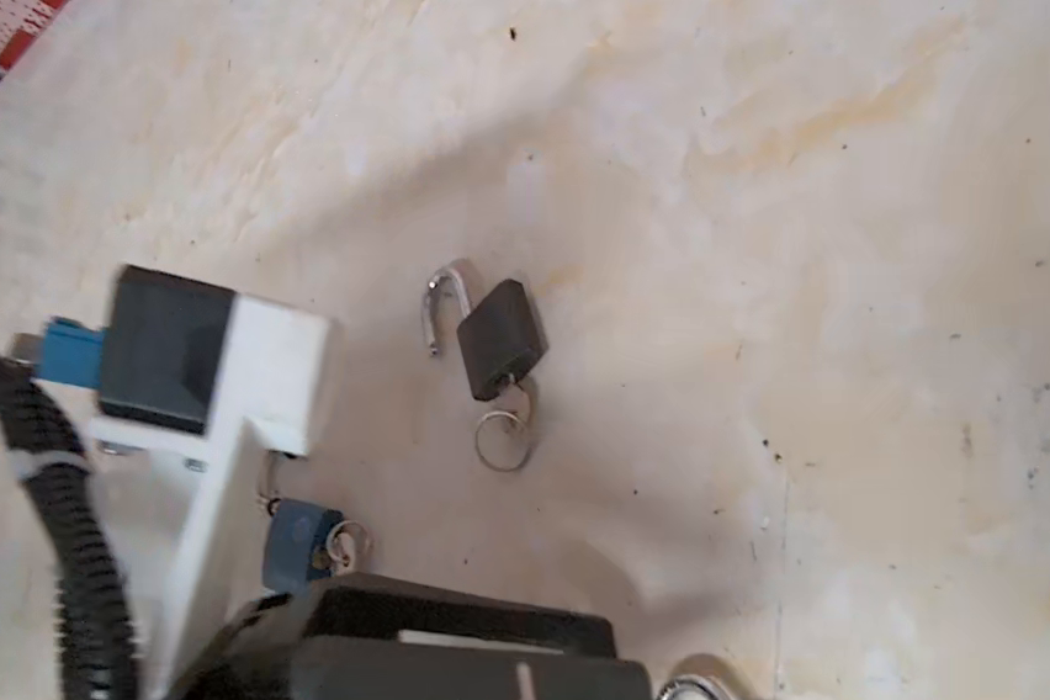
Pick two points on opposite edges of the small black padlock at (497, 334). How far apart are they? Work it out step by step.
Actual size ≈ 3.2 cm
Opposite edges: (485, 295), (514, 383)
Apparent size = sqrt((514 - 485)^2 + (383 - 295)^2) = 93 px
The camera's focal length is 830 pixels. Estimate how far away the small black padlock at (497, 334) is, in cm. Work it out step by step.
Distance from the camera = focal length * actual size / apparent size = 830 * 3.2 / 93 = 28.6 cm
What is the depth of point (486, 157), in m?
0.318
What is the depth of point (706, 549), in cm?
23.7
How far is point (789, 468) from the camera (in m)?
0.224
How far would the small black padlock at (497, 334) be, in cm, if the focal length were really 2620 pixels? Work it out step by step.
Distance from the camera = focal length * actual size / apparent size = 2620 * 3.2 / 93 = 90.2 cm
